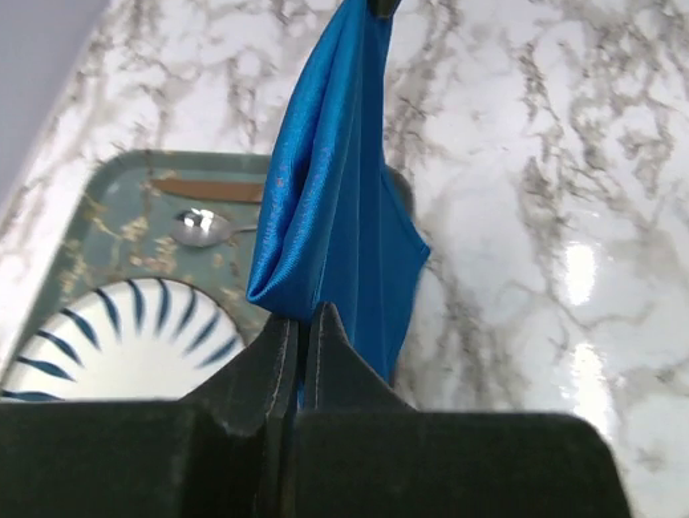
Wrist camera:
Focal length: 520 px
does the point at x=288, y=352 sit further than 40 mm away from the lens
yes
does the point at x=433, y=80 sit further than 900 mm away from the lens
no
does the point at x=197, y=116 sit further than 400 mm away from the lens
yes
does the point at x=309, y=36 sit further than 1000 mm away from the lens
no
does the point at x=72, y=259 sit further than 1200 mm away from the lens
no
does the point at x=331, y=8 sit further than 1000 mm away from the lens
no
